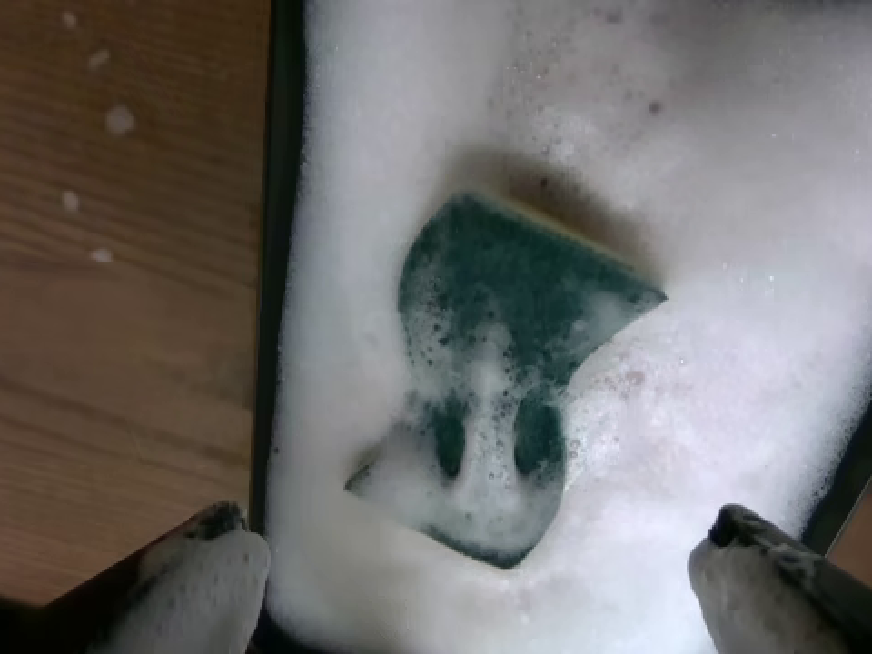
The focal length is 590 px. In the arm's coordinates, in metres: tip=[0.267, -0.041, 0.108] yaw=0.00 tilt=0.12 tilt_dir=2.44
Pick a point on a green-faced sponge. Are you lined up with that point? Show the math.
Green-faced sponge: pixel (502, 393)
Going straight down, the gripper lands at: (504, 328)
Offset right in the picture ≈ 0.000 m
Offset up in the picture ≈ -0.023 m
Picture right, in the arm's axes = (cos(yaw), sin(yaw)) = (cos(0.00), sin(0.00)) = (1.000, 0.000)
Picture up, in the arm's axes = (-sin(yaw), cos(yaw)) = (0.000, 1.000)
Move = offset right · picture right + offset up · picture up = 0.000 · (1.000, 0.000) + (-0.023) · (0.000, 1.000) = (0.000, -0.023) m
Target = tip + move = (0.267, -0.041) + (0.000, -0.023) = (0.267, -0.064) m
Length of the move = √(0.000² + (-0.023)²) = 0.023 m
Lined up (within 0.02 m)? 0.023 ≥ 0.02, so no
